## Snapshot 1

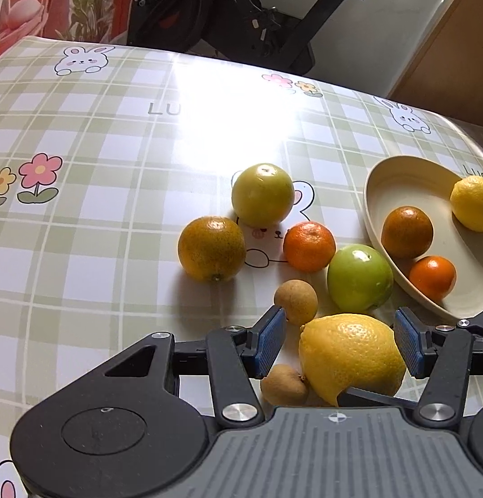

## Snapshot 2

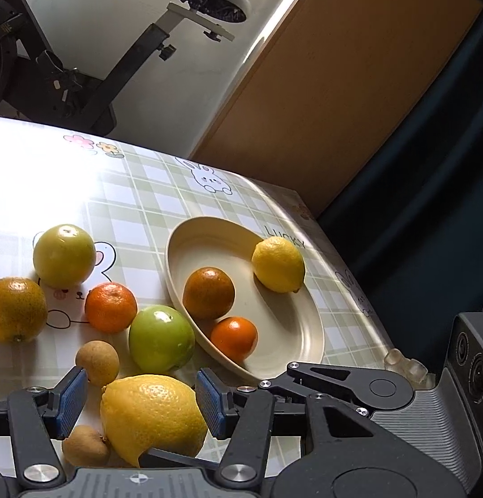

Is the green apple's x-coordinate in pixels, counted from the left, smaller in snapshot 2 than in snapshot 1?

yes

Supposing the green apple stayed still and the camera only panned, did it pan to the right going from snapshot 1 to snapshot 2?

yes

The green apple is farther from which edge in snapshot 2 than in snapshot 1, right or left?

right

